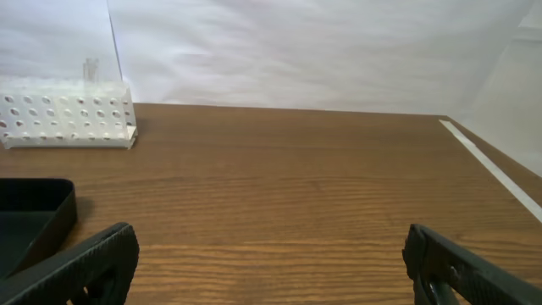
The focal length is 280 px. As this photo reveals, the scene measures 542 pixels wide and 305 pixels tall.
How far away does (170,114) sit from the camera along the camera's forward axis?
1.856ft

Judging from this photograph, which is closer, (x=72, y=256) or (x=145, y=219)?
(x=72, y=256)

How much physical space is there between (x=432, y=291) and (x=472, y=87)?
2.505ft

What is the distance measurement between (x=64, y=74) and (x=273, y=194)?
1.620 feet

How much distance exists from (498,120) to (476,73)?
16.4 centimetres

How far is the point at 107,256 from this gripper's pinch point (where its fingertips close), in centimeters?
5.2

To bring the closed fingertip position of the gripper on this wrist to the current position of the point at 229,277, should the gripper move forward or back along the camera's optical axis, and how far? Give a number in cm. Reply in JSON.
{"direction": "forward", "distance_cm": 17.5}

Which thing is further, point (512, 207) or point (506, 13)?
point (506, 13)

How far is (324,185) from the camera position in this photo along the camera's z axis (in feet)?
1.366

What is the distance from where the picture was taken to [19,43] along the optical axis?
0.513 metres

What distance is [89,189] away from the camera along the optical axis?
1.179 feet

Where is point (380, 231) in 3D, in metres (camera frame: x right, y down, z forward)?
(0.140, 0.096, 0.348)

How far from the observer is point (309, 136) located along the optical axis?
21.38 inches

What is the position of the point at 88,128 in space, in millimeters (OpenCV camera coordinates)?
(-281, -42, 427)

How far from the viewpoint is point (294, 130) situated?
558mm

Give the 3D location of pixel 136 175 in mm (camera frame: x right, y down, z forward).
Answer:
(-189, 29, 392)

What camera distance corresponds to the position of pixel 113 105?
0.412 metres

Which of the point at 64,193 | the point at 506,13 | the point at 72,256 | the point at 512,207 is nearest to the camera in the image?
the point at 72,256

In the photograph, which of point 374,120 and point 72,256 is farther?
point 374,120

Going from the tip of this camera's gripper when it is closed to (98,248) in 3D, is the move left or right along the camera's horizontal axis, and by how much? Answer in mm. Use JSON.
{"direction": "left", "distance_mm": 50}

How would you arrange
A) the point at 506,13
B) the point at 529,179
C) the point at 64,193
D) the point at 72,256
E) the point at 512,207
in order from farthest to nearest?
the point at 506,13, the point at 529,179, the point at 512,207, the point at 64,193, the point at 72,256

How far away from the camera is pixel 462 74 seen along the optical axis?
0.650 metres

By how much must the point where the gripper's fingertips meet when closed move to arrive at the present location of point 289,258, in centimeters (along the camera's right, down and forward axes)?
(2.1, 8.2, 20.0)

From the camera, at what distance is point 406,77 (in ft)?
2.086

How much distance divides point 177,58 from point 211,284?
1.490 ft

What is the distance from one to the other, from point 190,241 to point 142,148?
0.711ft

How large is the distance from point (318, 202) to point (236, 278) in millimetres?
160
